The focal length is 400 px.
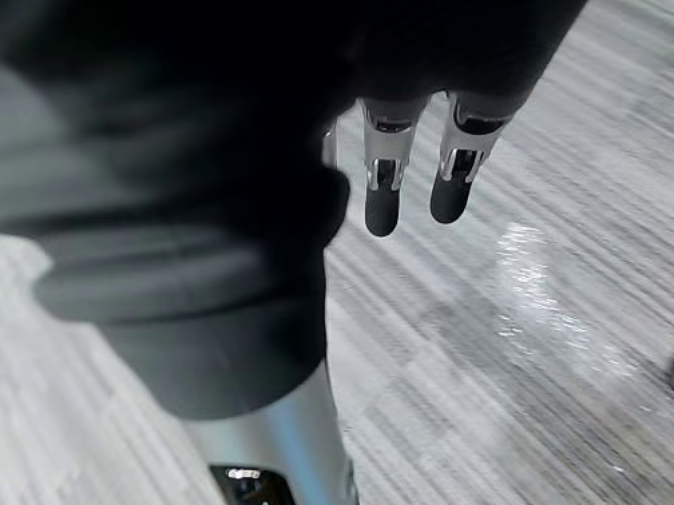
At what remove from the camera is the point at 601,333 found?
0.49 meters

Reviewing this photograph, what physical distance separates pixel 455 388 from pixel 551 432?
131 mm

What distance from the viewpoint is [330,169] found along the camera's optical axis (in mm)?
62

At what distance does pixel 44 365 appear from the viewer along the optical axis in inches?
42.52

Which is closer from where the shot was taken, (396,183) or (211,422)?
(211,422)

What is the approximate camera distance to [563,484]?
1.576ft

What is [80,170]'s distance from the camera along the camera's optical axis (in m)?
0.05

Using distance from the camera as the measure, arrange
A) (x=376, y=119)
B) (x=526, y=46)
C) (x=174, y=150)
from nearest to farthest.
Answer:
1. (x=174, y=150)
2. (x=526, y=46)
3. (x=376, y=119)

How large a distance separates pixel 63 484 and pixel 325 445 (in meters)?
1.29

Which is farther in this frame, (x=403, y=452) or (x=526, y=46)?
(x=403, y=452)

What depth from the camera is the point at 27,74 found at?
0.04 metres

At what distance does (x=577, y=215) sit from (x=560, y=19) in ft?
1.77

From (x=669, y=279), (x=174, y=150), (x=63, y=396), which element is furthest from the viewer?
(x=63, y=396)

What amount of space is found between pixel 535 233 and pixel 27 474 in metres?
1.42

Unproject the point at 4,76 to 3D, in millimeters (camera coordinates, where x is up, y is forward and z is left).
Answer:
(18, 46, 35)

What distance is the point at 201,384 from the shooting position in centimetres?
6.3

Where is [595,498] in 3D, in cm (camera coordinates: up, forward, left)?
(-30.6, 46.4, -32.2)

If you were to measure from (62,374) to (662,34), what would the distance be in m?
1.36

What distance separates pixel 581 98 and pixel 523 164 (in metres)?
0.11

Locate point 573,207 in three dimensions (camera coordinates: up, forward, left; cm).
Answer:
(5.9, 53.3, -31.2)

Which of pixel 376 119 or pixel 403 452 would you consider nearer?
pixel 376 119

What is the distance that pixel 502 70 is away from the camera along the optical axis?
7.4 cm

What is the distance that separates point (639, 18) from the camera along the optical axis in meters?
0.55
